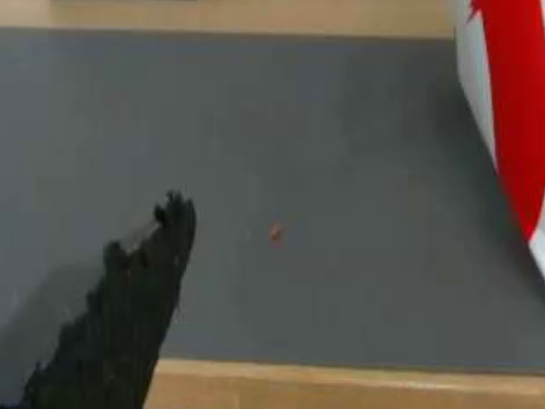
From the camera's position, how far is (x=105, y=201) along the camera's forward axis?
44.1cm

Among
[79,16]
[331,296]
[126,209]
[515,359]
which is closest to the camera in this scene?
[515,359]

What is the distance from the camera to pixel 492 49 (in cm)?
30.9

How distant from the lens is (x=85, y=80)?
59.3cm

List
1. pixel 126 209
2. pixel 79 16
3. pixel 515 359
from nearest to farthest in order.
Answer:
pixel 515 359 → pixel 126 209 → pixel 79 16

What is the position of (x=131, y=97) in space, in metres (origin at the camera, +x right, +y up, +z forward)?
(-0.128, 0.074, 0.557)

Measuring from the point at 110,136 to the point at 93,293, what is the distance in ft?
1.406

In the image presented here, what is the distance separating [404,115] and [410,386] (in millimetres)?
247

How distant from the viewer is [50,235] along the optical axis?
0.417 meters

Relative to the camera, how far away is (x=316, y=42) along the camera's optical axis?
24.68 inches

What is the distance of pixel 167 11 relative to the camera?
28.78 inches

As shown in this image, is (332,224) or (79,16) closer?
(332,224)

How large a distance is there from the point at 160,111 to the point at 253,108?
0.083 metres

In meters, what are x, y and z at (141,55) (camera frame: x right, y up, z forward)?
(-0.133, 0.117, 0.627)

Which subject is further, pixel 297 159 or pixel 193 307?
pixel 297 159

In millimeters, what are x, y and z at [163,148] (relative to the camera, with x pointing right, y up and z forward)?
(-86, 34, 486)

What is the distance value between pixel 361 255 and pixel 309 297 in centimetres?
4.4

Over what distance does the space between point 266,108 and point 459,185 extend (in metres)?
0.193

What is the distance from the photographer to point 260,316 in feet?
1.113

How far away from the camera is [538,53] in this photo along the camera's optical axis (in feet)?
0.859

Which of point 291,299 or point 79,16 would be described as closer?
point 291,299

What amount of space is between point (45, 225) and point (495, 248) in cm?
31.1

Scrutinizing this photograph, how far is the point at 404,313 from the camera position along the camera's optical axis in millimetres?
324
